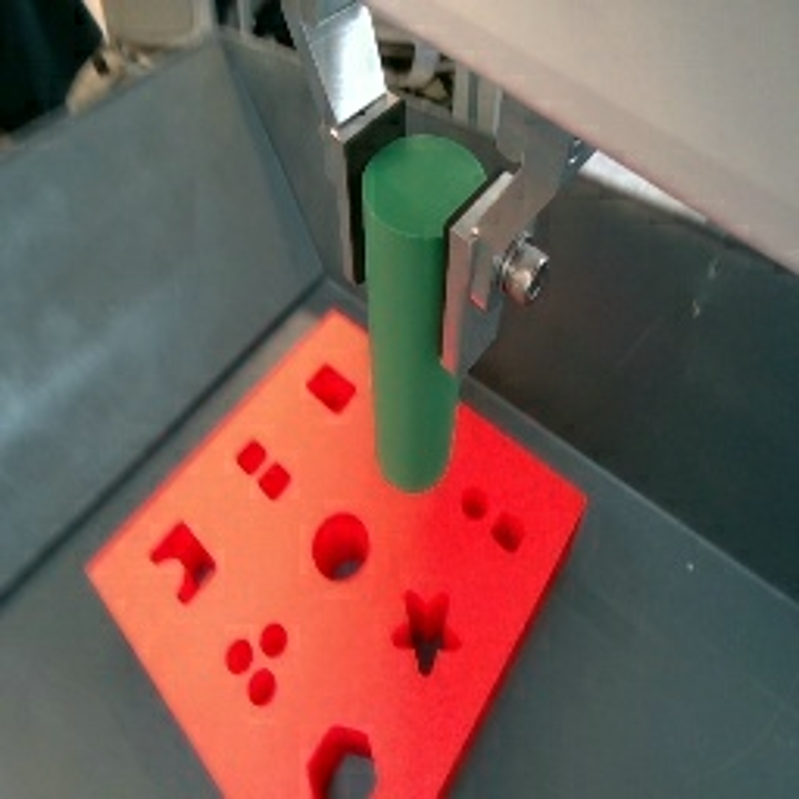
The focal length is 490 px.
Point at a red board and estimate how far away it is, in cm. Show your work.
Location: (294, 613)
Opposite edges: (175, 472), (484, 704)
Size in the image = sqrt((484 - 175)^2 + (704 - 472)^2) = 386 px
Physical size: about 23.3 cm
Depth = focal length * physical size / size in the image = 490 * 23.3 / 386 = 29.6 cm
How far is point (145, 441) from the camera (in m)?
0.40
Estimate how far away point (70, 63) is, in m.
0.62
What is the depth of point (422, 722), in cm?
25.1
